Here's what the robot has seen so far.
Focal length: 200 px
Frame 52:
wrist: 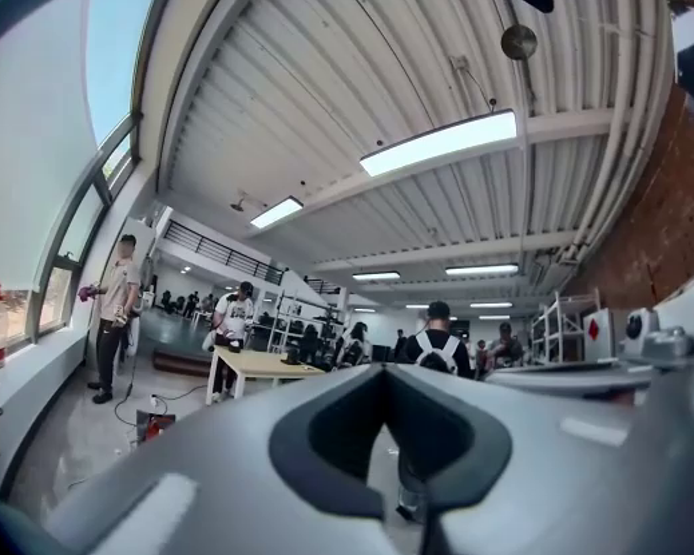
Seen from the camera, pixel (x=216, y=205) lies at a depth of 3.18m.
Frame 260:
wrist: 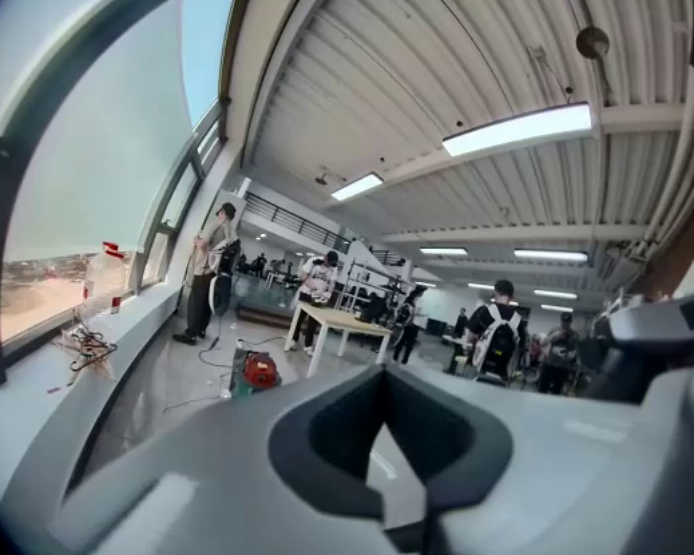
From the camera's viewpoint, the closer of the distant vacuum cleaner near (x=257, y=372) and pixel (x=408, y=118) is the distant vacuum cleaner near (x=257, y=372).
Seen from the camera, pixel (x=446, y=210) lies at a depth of 2.94m.
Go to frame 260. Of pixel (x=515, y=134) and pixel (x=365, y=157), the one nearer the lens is pixel (x=515, y=134).
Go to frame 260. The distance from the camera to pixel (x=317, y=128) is 2.14m.
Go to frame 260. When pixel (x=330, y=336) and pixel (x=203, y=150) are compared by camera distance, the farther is pixel (x=330, y=336).
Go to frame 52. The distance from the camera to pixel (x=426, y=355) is 1.18m.
